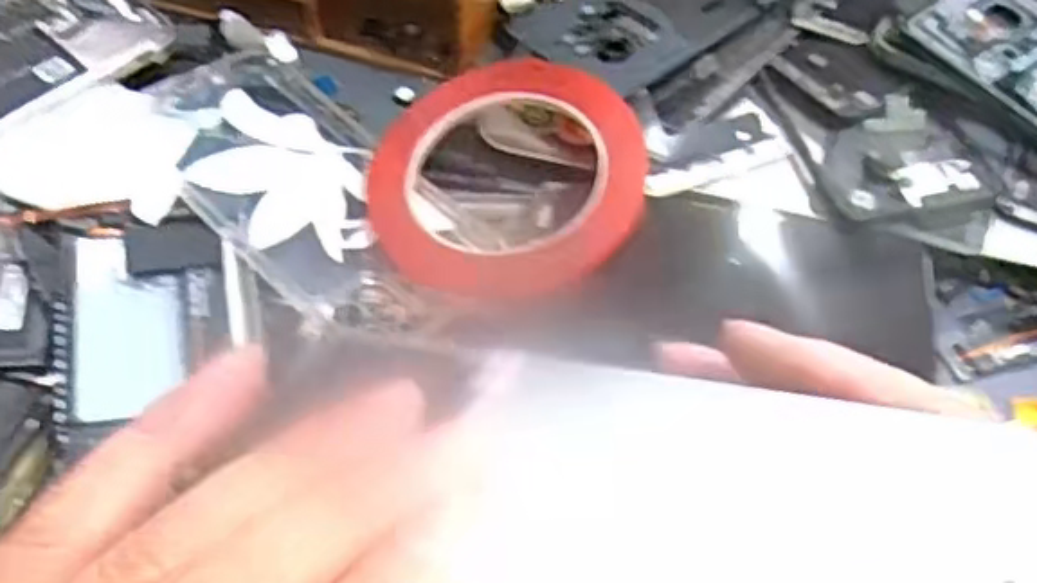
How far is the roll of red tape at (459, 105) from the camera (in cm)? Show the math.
Edges: (364, 182), (645, 182)
True size ≈ 11.4 cm
Size in the image = 645 − 364 = 281 px
Focal length ≈ 1070 px
Depth = focal length × true size ÷ size in the image = 1070 × 11.4 ÷ 281 = 43.4 cm
